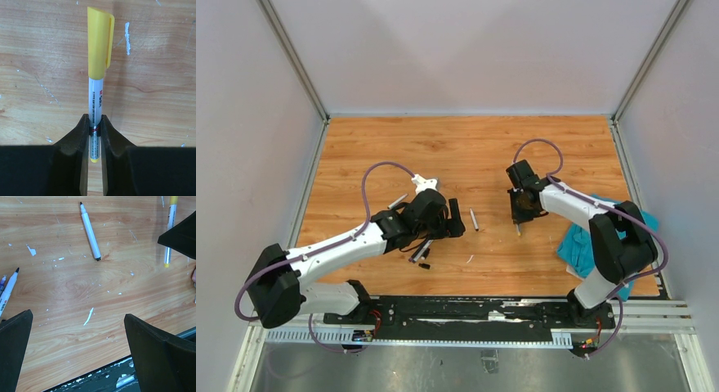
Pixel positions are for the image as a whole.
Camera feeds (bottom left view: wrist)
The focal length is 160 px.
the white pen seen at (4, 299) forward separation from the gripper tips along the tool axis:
4.4 cm.
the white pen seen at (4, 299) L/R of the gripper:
Left.
